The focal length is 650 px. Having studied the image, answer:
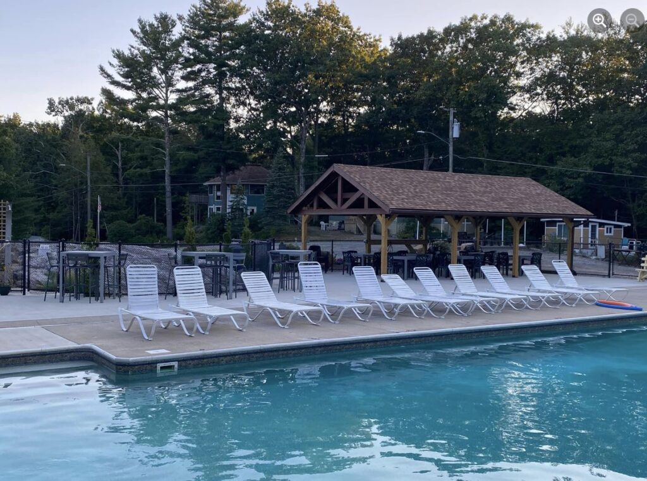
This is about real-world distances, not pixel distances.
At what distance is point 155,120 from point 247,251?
118 ft

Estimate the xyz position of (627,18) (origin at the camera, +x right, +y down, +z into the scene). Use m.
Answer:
(21.52, -15.73, 45.84)

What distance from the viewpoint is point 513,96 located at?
51.7m

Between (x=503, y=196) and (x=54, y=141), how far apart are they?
2181 inches

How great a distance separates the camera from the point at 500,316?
44.1 ft

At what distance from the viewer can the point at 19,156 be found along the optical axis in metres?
53.5

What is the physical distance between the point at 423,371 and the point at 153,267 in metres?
4.75

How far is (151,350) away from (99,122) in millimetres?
63469

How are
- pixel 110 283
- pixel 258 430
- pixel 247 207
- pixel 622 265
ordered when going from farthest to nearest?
pixel 247 207 → pixel 622 265 → pixel 110 283 → pixel 258 430

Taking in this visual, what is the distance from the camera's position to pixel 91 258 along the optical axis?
15.3m

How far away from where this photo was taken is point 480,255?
76.8 feet

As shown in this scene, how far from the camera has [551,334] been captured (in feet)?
42.5

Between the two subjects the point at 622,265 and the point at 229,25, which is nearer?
the point at 622,265

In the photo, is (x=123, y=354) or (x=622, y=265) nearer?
(x=123, y=354)

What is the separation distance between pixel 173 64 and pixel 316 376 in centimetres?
4481

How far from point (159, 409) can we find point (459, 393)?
394cm

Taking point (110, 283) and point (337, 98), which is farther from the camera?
point (337, 98)

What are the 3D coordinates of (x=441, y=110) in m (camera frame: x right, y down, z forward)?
(9.32, -10.24, 51.25)

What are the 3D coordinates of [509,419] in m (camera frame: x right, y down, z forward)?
(2.20, 2.11, 7.66)

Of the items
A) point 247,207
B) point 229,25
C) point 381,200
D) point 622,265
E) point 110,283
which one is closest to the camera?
point 110,283

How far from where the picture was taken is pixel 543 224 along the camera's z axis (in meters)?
51.2

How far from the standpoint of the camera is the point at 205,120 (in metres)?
49.9

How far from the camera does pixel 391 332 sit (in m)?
11.3
